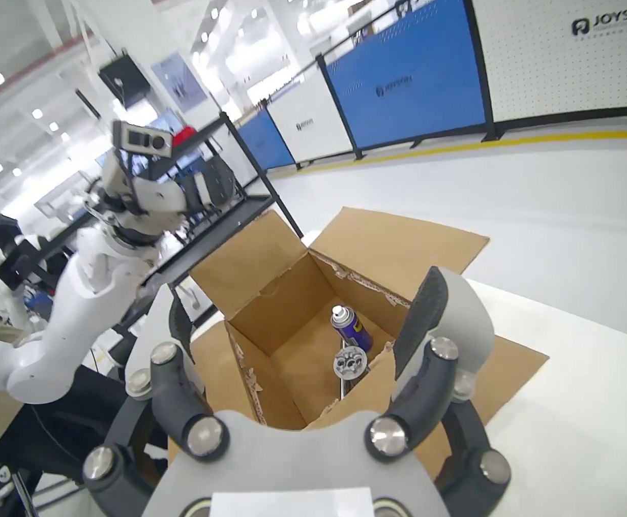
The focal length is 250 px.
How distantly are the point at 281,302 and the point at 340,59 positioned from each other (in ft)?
8.924

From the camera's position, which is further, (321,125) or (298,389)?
(321,125)

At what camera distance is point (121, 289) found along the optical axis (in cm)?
35.8

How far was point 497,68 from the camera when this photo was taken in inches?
63.56

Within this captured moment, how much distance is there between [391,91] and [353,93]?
1.449 ft

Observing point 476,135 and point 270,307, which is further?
point 476,135

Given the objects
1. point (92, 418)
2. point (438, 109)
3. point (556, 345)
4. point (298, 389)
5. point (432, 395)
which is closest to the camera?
point (432, 395)

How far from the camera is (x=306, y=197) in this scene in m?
2.973

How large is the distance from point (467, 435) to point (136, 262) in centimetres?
41.0

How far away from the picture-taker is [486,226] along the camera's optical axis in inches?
52.55

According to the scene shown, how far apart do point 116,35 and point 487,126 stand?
4.170 metres

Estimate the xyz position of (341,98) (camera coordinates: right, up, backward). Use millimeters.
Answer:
(296, 1715, -2636)

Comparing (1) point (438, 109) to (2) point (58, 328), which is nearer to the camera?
(2) point (58, 328)

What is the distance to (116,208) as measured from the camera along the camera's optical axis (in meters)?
0.283

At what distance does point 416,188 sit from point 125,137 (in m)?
1.998

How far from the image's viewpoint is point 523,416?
0.293 m

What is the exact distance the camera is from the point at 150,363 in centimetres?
8.3

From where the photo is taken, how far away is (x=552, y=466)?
24.6 centimetres

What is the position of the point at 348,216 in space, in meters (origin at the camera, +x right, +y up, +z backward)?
(0.066, 0.079, -0.510)

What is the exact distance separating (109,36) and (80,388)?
13.139ft

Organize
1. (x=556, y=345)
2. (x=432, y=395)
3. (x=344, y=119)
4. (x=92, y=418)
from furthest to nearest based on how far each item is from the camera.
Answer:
1. (x=344, y=119)
2. (x=92, y=418)
3. (x=556, y=345)
4. (x=432, y=395)

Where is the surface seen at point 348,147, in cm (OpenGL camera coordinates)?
(41.3, 134.3, -304.7)

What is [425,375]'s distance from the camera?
0.070 m
